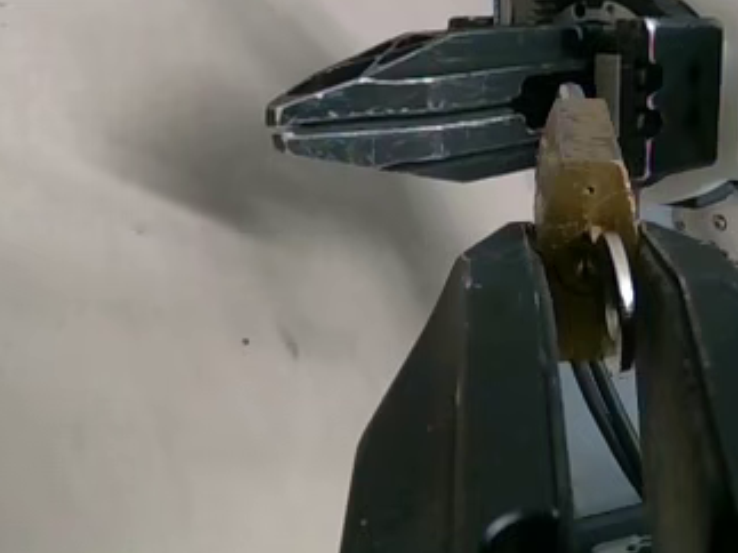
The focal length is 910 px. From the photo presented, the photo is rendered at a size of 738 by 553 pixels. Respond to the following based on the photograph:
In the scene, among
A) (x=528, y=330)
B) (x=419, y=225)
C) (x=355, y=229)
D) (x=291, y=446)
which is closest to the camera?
(x=528, y=330)

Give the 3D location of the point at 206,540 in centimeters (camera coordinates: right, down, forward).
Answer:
(-3.0, 5.0, 18.0)

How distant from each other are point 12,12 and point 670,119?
13.5 cm

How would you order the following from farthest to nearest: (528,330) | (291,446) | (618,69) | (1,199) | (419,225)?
(419,225), (291,446), (618,69), (1,199), (528,330)

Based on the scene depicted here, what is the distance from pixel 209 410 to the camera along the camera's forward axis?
192mm

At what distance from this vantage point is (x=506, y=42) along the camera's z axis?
0.191m

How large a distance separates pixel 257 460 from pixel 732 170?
12.5cm

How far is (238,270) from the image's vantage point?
0.714 ft

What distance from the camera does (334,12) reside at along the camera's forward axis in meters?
0.336

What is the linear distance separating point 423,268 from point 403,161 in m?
0.150

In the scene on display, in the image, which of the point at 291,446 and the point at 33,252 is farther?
the point at 291,446

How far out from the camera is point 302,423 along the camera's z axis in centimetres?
22.4

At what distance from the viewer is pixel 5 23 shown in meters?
0.169

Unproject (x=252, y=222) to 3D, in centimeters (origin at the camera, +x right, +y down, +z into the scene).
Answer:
(-2.8, -1.4, 23.0)

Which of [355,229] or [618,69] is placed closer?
[618,69]

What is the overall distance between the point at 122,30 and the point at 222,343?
0.238 feet

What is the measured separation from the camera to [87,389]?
16.3 cm

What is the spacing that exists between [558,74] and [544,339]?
13.8 cm

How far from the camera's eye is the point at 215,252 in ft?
0.691

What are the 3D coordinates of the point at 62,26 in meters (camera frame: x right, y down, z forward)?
(-0.060, -0.050, 0.184)

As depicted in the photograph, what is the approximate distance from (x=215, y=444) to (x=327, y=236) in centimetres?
9.2

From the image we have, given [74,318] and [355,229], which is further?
[355,229]

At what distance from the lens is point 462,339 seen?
7.4 cm
